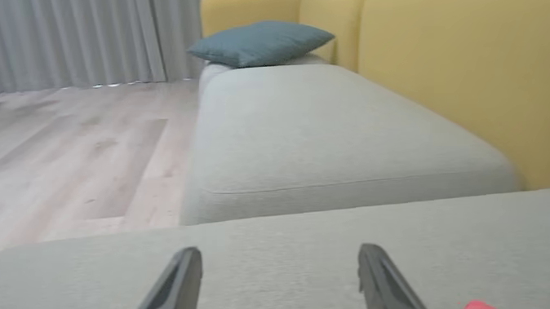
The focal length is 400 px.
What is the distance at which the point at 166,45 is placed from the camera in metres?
3.628

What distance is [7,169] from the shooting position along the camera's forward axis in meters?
1.713

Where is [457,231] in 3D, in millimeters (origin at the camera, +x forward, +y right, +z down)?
(369, 173, 72)

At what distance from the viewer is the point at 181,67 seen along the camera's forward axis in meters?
3.684

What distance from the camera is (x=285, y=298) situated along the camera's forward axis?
11.35 inches

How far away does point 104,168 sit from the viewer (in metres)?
1.674

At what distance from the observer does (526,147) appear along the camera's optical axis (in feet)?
2.263

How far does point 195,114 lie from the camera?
8.030ft

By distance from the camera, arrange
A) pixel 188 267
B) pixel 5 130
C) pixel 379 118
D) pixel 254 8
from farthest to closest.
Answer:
pixel 254 8 → pixel 5 130 → pixel 379 118 → pixel 188 267

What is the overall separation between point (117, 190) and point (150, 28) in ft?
8.013

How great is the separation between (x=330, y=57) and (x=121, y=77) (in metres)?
2.332

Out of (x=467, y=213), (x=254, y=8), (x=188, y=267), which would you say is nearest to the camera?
(x=188, y=267)

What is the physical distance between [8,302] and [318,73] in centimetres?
119.6

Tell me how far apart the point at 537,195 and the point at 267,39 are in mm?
1401

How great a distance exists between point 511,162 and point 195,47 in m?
1.503

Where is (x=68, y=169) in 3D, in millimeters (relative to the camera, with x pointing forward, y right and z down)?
(1677, -865, 65)

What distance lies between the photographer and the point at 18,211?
132.0cm

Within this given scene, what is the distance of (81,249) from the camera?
0.403 meters

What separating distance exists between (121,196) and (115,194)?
0.114 ft

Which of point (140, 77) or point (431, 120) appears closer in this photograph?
point (431, 120)

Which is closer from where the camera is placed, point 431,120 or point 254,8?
point 431,120

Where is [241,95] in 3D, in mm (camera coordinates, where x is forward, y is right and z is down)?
(1078, -86, -149)

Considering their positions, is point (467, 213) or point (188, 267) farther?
point (467, 213)
